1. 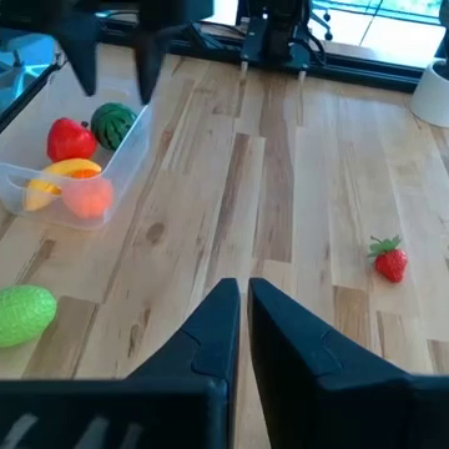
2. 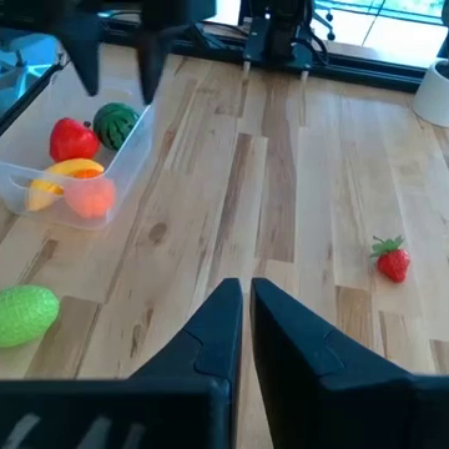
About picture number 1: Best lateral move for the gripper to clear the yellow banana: right.
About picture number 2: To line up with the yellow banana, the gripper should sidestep left.
